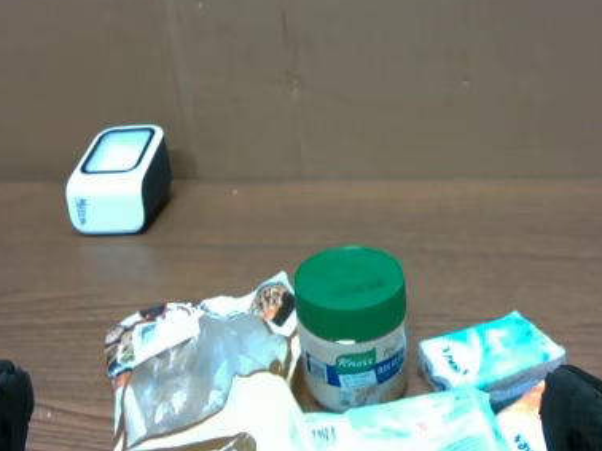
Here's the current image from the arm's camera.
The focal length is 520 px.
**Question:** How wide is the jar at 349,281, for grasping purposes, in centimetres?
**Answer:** 6.0 cm

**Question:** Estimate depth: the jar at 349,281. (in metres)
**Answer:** 0.299 m

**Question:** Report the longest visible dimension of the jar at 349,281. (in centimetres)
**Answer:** 9.2 cm

